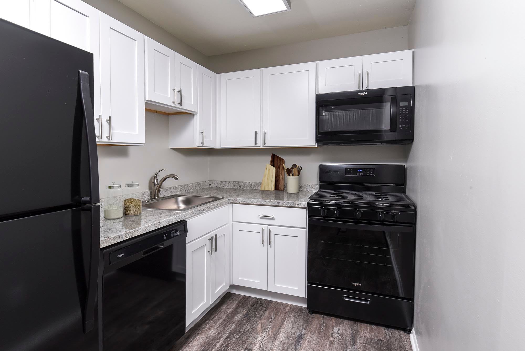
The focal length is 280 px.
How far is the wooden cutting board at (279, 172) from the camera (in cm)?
296.5
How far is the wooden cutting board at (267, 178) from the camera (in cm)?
296.1
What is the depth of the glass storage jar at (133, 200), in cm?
182.6
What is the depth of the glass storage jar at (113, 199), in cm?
169.6
